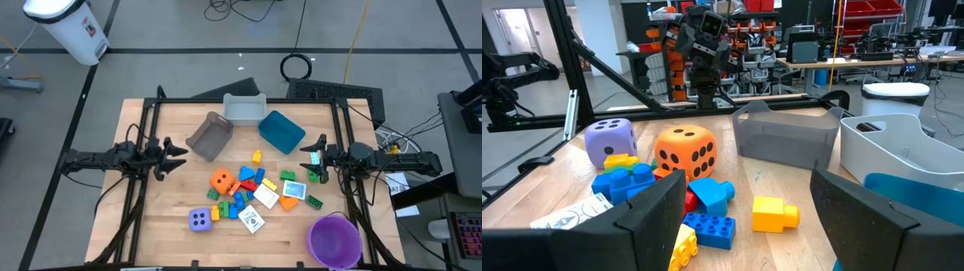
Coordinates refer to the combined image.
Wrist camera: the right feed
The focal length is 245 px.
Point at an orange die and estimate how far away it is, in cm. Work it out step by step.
Pixel: (684, 154)
Opposite edges: (653, 153), (717, 153)
Size in pixels = 717 - 653 = 64 px
Actual size: about 10.7 cm
Depth = focal length * actual size / size in pixels = 245 * 10.7 / 64 = 41.0 cm
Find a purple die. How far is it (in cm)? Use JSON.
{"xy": [611, 139], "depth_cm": 45.0}
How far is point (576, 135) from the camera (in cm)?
64.3
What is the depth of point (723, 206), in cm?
32.8
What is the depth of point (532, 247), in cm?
3.5
